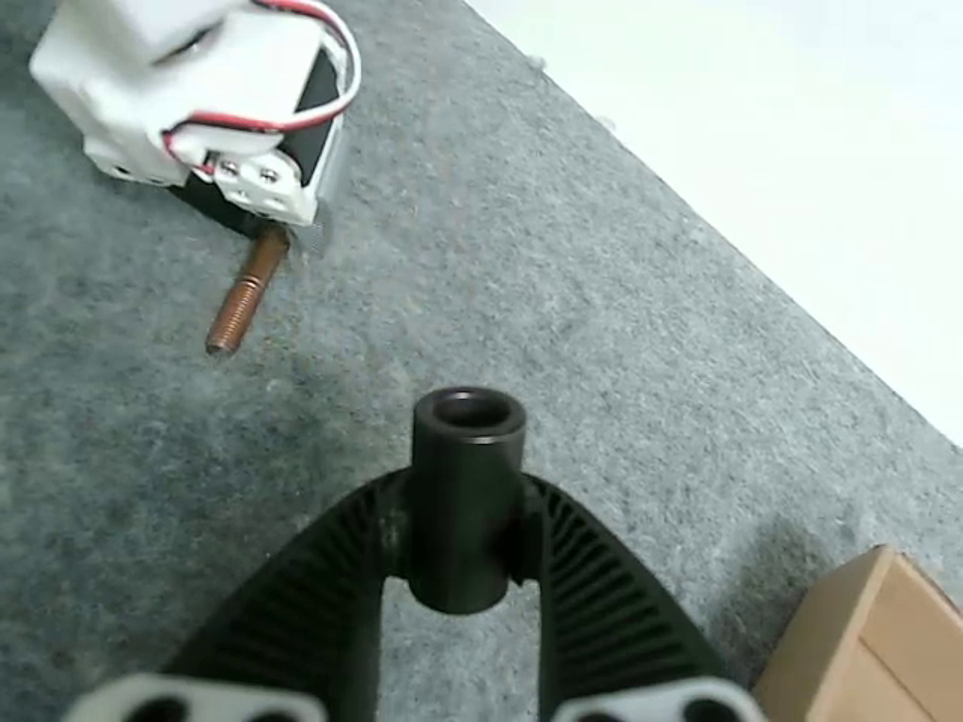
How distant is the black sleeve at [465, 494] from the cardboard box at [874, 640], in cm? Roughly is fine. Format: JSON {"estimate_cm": 24}
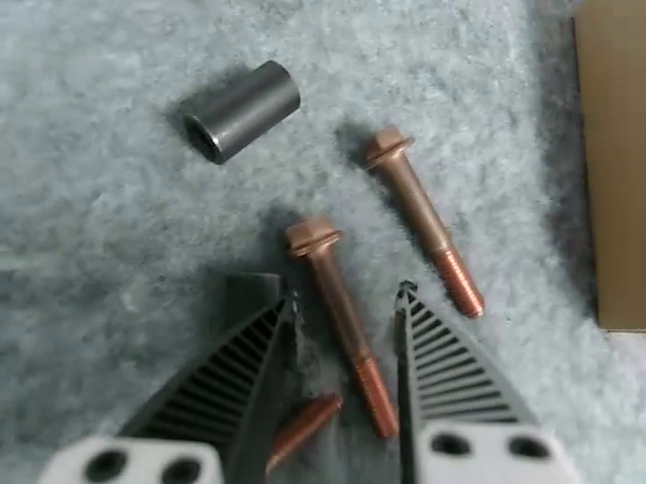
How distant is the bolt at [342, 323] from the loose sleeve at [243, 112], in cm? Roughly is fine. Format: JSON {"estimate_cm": 7}
